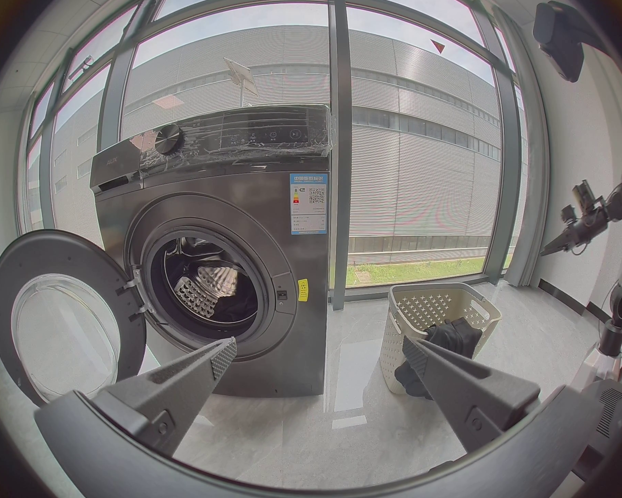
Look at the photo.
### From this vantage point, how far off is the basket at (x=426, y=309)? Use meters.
It's about 0.635 m away.

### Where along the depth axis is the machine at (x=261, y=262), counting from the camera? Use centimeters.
Roughly 35.5 cm.

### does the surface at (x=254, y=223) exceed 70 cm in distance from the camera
Nope.

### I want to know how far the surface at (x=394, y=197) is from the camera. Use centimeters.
The depth is 97.2 cm.

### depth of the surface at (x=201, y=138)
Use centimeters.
Maybe 25.7 cm.

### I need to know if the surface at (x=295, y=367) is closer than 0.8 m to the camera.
Yep.

